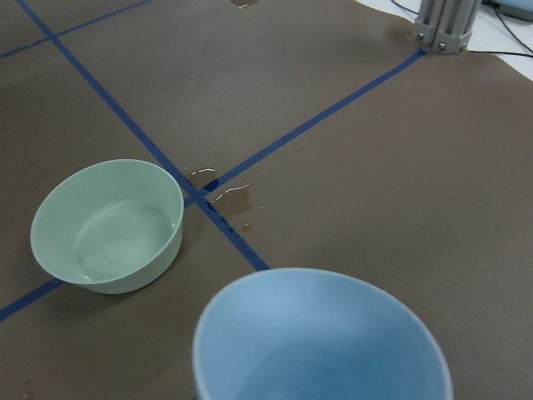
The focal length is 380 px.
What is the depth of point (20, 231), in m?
0.359
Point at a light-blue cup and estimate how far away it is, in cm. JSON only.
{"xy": [321, 337], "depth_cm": 20.6}
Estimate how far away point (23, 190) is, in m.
0.392
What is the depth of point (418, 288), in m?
0.305
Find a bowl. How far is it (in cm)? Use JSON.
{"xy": [108, 227], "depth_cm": 35.0}
